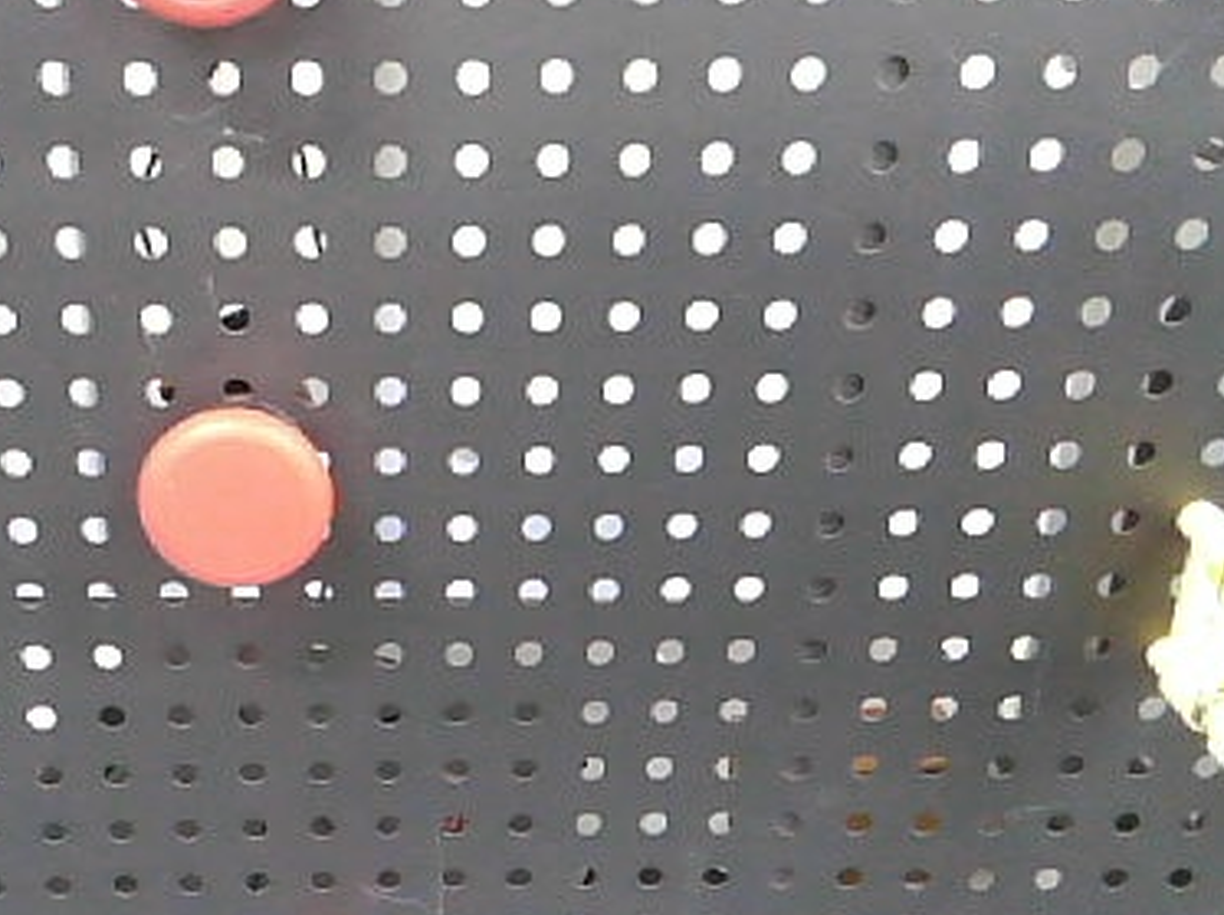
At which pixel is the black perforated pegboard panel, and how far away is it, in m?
(113, 582), 0.353 m
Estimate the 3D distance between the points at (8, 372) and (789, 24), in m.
0.167
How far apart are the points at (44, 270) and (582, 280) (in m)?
0.107
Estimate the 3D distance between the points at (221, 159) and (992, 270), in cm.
15.6
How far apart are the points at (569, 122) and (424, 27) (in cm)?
3.3
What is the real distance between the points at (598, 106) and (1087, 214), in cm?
10.1
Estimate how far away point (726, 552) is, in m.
0.349
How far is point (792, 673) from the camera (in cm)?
36.5
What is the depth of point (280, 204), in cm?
31.7
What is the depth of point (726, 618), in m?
0.357
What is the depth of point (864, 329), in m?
0.330
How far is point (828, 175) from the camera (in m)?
0.316
